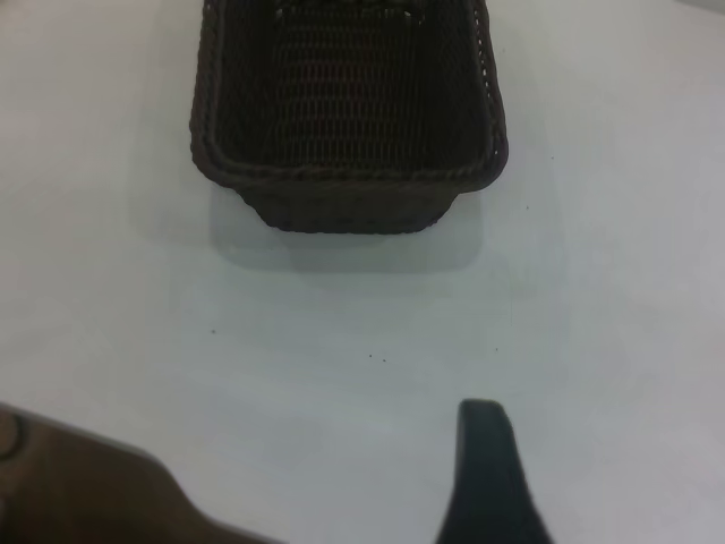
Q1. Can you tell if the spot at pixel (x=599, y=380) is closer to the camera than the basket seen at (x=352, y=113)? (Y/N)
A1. Y

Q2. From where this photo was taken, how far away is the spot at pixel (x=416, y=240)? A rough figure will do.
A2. 51 centimetres

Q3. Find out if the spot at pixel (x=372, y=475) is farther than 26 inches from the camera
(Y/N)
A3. N

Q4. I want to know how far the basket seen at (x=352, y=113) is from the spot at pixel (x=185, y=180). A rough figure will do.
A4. 15 centimetres

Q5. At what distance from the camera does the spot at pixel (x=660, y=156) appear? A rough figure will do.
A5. 57 centimetres

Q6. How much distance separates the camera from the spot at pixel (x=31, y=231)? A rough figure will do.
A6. 49 centimetres

